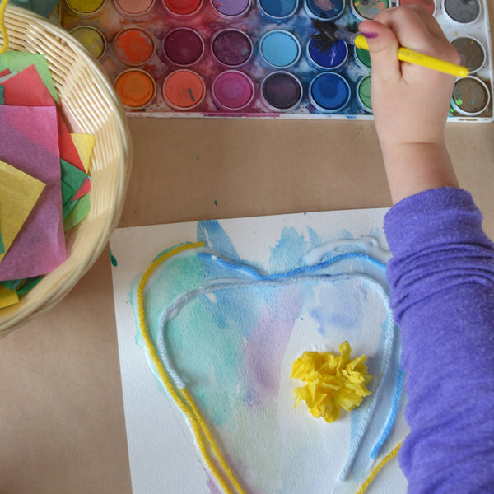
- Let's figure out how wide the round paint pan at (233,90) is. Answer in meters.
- Close to 0.026 m.
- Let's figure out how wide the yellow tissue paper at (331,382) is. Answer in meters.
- Close to 0.047 m.
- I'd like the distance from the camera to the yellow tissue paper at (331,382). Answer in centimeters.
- It's about 45.0 cm away.
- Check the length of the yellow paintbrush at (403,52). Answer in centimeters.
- Around 8.4 cm long.
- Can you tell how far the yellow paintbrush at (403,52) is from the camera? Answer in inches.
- I'd estimate 15.5 in.
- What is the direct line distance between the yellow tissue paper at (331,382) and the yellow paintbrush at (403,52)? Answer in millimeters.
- Around 193 mm, point to point.
